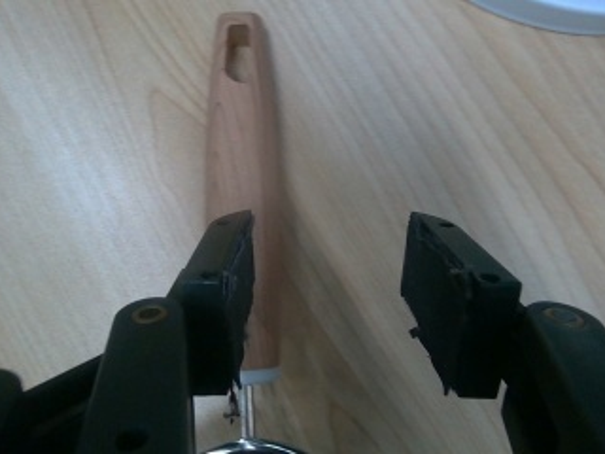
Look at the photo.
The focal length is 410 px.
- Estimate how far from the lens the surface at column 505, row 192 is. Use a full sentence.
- Relative to the camera, the surface at column 505, row 192 sits at a depth of 0.153 metres.
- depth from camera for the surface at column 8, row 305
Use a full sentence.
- Measured from the camera, the surface at column 8, row 305 is 0.138 metres away.
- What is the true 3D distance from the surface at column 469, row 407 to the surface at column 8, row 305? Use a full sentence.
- The surface at column 8, row 305 lies at a distance from the surface at column 469, row 407 of about 0.165 metres.
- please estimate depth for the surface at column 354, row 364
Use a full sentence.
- From the lens, the surface at column 354, row 364 is about 0.144 metres away.
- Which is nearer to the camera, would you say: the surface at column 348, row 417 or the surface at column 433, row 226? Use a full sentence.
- In the comparison between the surface at column 348, row 417 and the surface at column 433, row 226, the closer to the camera is the surface at column 433, row 226.
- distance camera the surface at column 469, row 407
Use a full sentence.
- In this image, the depth of the surface at column 469, row 407 is roughly 0.146 metres.
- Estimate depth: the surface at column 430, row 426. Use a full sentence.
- The estimated depth of the surface at column 430, row 426 from the camera is 0.145 metres.
